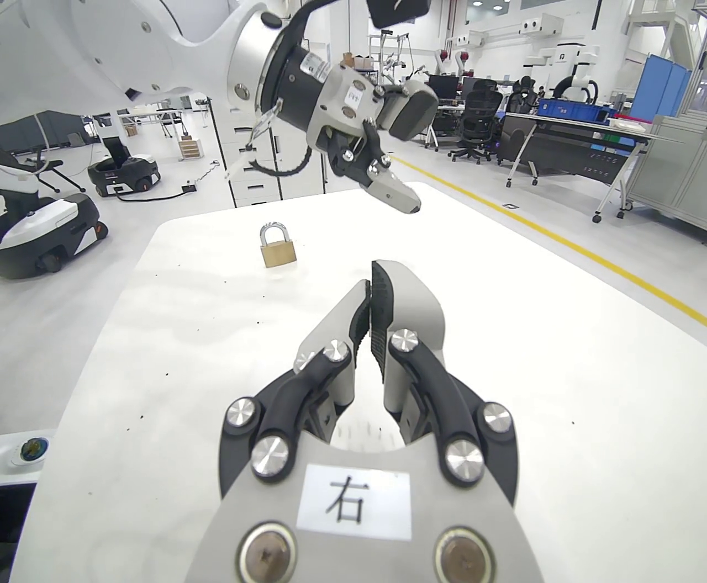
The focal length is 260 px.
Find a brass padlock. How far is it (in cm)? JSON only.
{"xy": [280, 252], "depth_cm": 37.5}
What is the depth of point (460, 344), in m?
0.249
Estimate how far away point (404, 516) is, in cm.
5.3
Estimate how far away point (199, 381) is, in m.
0.229
